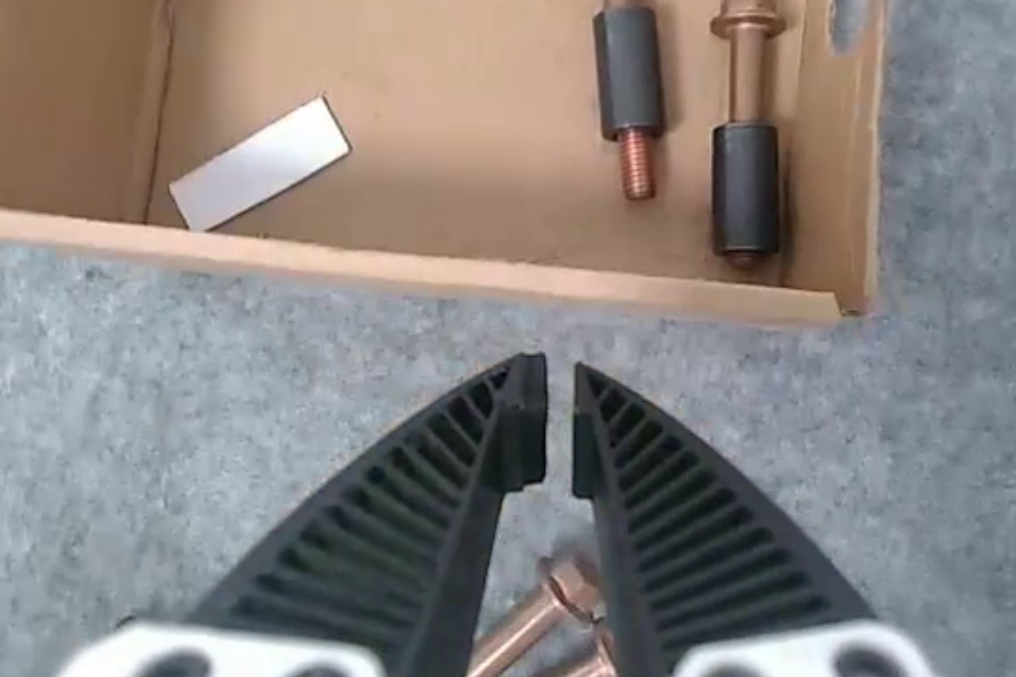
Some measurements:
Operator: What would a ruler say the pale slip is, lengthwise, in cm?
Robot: 5.1
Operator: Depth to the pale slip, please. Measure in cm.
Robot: 24.1
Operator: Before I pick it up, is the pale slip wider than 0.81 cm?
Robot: Yes
